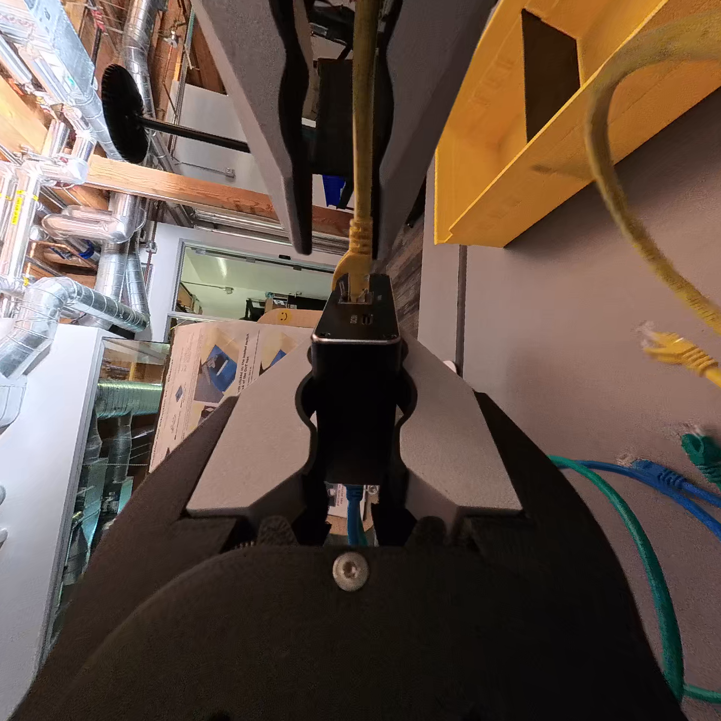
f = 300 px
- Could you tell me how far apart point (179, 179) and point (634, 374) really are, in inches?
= 133.7
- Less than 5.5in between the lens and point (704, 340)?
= no
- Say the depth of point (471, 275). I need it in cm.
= 50.6
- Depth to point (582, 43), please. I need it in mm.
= 338
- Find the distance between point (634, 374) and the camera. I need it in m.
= 0.256
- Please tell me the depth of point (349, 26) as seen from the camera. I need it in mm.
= 2349
